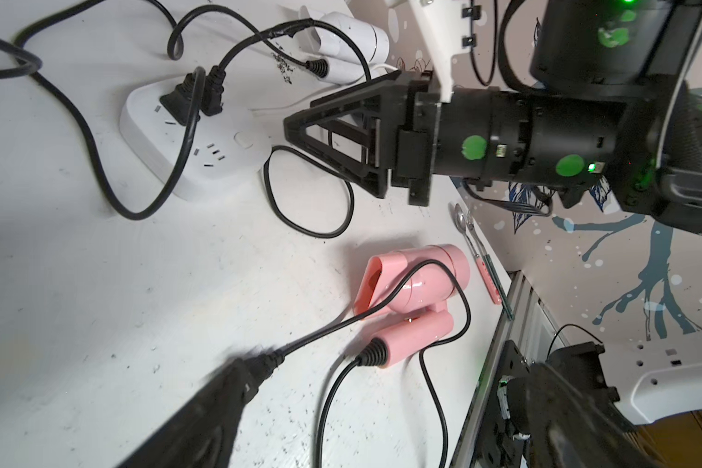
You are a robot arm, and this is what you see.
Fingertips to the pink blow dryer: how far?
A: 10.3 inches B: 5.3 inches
A
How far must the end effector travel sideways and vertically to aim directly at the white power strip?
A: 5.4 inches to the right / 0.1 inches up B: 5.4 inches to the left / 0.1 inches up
B
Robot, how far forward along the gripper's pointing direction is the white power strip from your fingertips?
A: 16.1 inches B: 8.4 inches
B
